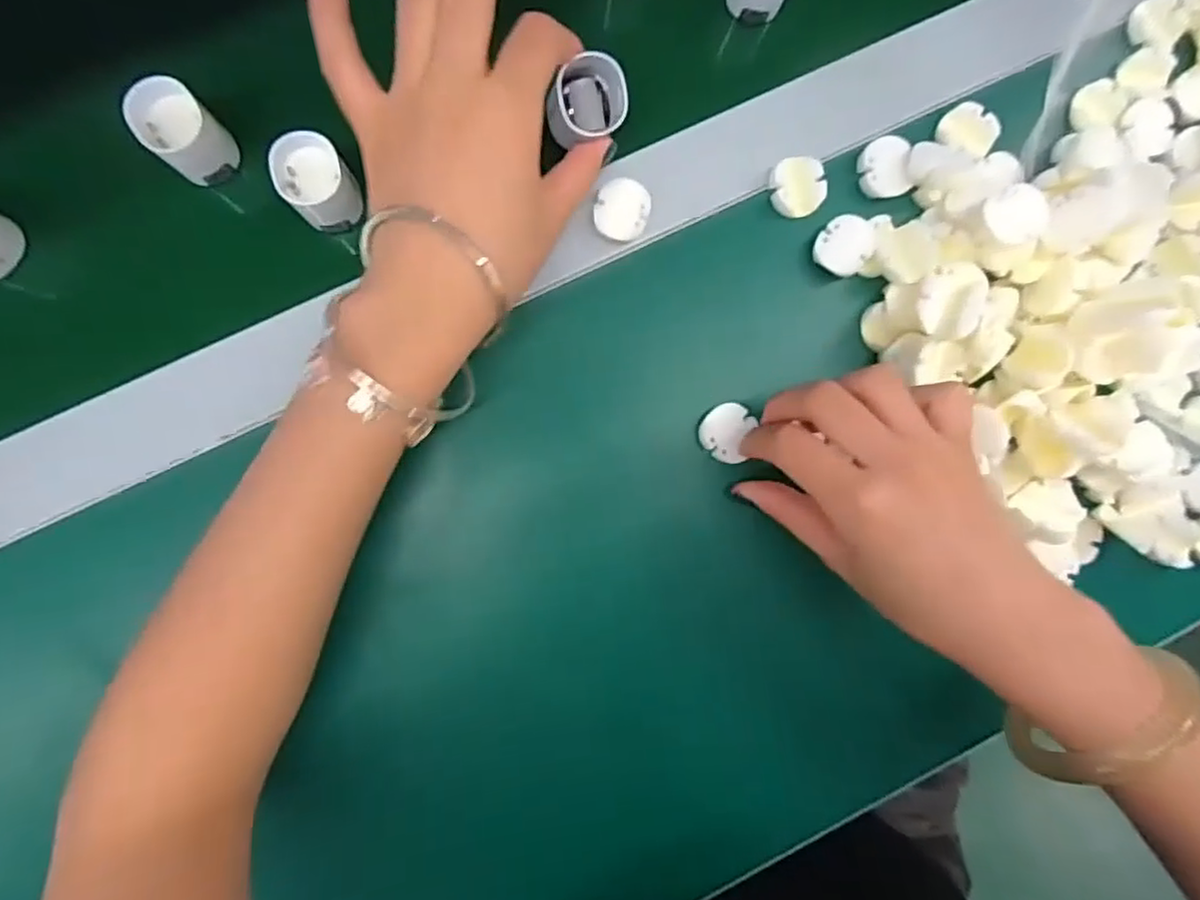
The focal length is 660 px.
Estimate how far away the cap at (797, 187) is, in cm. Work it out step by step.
Edges: (797, 156), (797, 219)
True size ≈ 3.0 cm
Size in the image = 219 - 156 = 63 px
Distance = focal length × true size / size in the image = 660 × 3.0 / 63 = 31.4 cm
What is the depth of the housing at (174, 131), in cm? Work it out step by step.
Edges: (134, 83), (224, 179)
True size ≈ 5.7 cm
Size in the image = √((224 - 134)² + (179 - 83)²) = 132 px
Distance = focal length × true size / size in the image = 660 × 5.7 / 132 = 28.5 cm
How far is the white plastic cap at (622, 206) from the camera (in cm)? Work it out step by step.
Edges: (622, 177), (622, 243)
True size ≈ 3.1 cm
Size in the image = 243 - 177 = 66 px
Distance = focal length × true size / size in the image = 660 × 3.1 / 66 = 31.0 cm
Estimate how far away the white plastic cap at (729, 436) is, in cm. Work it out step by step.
Edges: (729, 402), (729, 464)
True size ≈ 3.0 cm
Size in the image = 464 - 402 = 62 px
Distance = focal length × true size / size in the image = 660 × 3.0 / 62 = 31.9 cm
